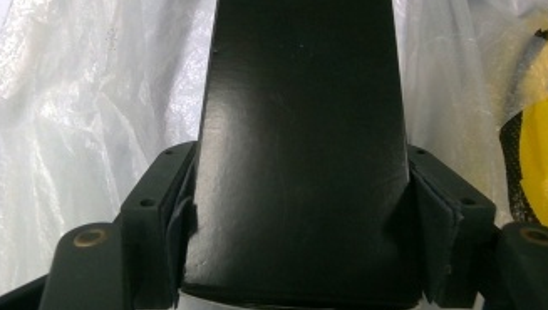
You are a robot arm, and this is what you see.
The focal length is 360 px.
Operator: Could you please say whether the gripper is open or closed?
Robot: The gripper's fingers are open, spread apart on either side of an object.
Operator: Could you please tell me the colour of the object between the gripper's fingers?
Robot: Black
Operator: Which is the more faraway one, the box at [304, 113] or the bag at [84, 113]? Answer in a sentence.
Robot: The bag is farther.
Operator: If I'm looking through this camera, how far away is the surface at [341, 34]? Answer in centimeters. Tell me briefly.
Robot: Estimated at 11 cm.
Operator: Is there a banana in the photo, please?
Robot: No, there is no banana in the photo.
